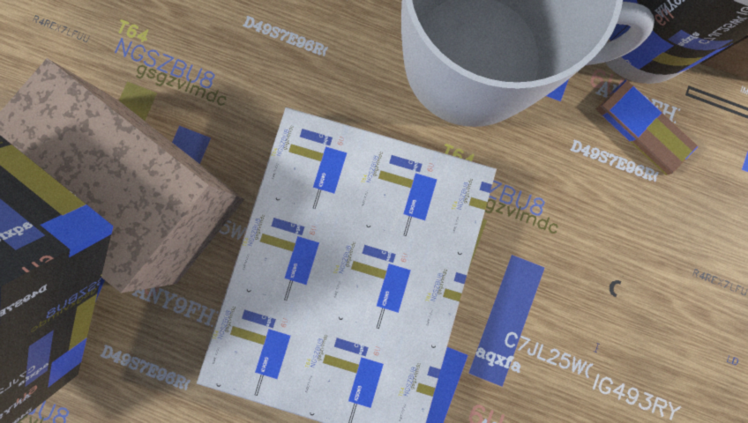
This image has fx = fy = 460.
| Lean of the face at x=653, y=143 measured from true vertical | 90° |
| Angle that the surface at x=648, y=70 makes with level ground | 89° |
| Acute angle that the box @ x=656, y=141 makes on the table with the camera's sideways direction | 45° |
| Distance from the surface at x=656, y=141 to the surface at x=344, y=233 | 7.8 in |
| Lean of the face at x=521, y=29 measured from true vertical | 90° |
